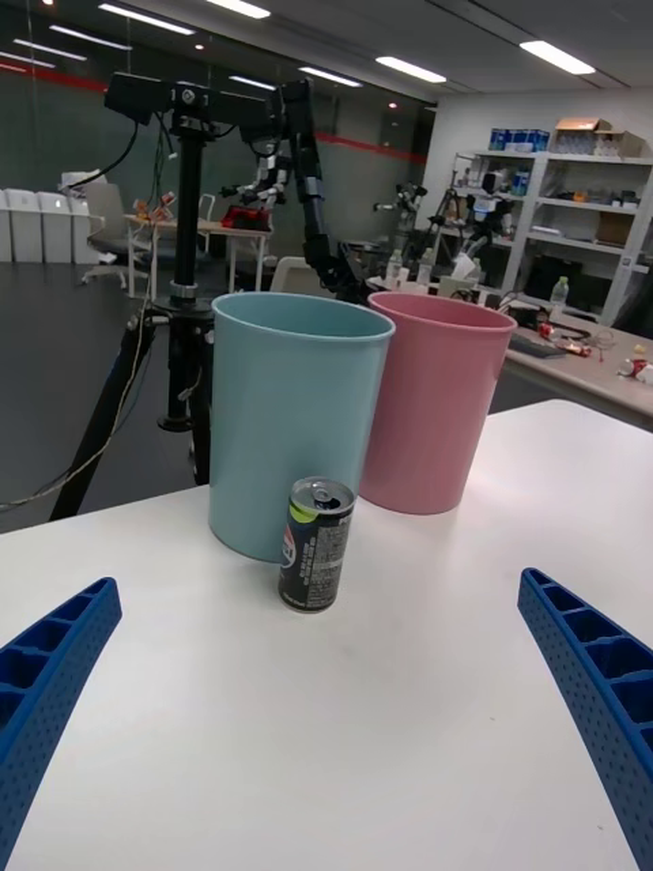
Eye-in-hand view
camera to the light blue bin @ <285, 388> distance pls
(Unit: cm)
I'd estimate 42.6 cm.
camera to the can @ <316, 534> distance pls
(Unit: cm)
I'd estimate 41.7 cm.
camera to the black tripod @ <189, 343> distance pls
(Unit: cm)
I'd estimate 86.8 cm.
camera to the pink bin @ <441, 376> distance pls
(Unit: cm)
I'd estimate 53.9 cm.
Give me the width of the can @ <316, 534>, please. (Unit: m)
It measures about 0.050 m.
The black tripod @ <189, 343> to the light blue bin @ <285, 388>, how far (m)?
Around 0.493 m, point to point.
